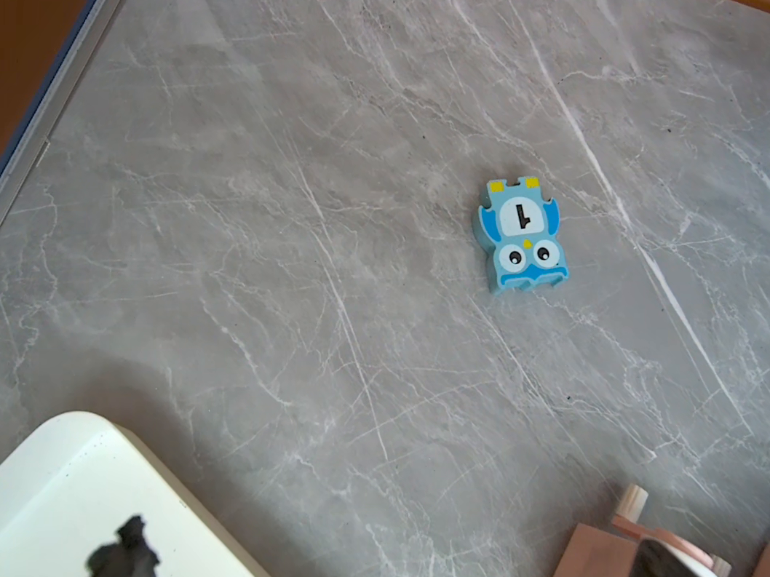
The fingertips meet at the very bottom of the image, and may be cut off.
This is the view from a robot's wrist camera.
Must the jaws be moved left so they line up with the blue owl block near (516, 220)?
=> nope
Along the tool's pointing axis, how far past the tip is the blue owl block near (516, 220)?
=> 0.242 metres
